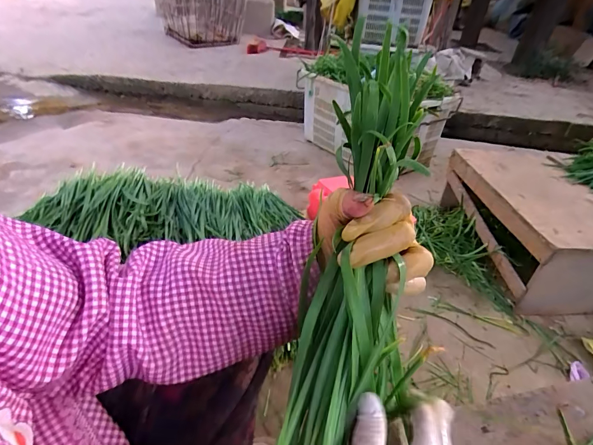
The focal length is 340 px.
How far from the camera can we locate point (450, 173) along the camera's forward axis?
1274 millimetres

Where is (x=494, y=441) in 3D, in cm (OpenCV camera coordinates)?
(28.3, 31.4, 46.7)

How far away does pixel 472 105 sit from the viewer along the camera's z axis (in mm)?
2432

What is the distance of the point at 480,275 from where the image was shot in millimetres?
1030

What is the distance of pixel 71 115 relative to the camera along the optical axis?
1.966 metres

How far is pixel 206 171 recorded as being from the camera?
146.6 cm

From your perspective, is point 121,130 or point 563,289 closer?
point 563,289

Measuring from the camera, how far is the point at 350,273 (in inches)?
9.87

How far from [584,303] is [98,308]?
1.168 m

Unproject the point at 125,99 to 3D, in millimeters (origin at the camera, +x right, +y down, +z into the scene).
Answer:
(-1034, -749, 2190)

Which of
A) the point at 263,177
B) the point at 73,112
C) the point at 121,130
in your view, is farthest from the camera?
the point at 73,112

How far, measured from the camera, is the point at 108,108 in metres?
2.113

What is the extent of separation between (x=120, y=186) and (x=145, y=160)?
646 millimetres

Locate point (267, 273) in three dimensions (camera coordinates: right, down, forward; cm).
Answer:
(-2.5, 4.6, 31.5)

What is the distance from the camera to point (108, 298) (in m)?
0.290

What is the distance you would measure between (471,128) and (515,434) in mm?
2380

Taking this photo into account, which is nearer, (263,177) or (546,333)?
(546,333)

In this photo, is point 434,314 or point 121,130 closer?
point 434,314

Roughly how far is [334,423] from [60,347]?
0.210m

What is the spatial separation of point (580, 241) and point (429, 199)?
0.754 meters

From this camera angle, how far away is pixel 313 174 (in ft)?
5.021

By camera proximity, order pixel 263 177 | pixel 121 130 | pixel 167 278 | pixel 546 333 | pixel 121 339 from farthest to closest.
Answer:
1. pixel 121 130
2. pixel 263 177
3. pixel 546 333
4. pixel 167 278
5. pixel 121 339

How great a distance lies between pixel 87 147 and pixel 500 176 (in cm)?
167.1
